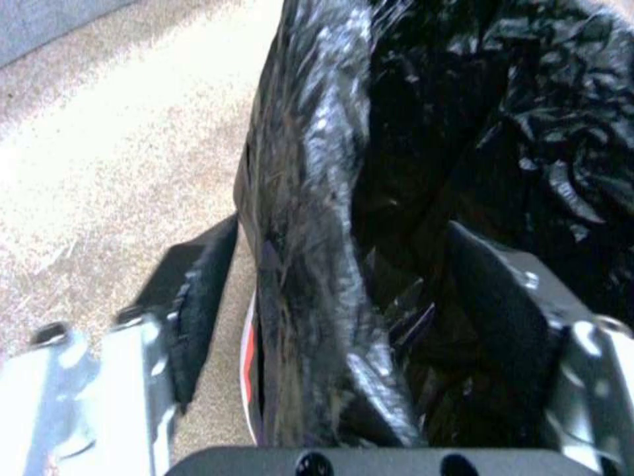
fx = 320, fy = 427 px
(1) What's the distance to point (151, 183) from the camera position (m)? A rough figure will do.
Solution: Around 0.33m
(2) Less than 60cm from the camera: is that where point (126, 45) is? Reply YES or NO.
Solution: YES
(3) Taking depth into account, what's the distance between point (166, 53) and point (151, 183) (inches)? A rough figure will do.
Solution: Around 5in
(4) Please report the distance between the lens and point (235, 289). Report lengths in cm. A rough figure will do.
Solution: Around 33cm
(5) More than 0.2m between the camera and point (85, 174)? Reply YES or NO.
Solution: YES
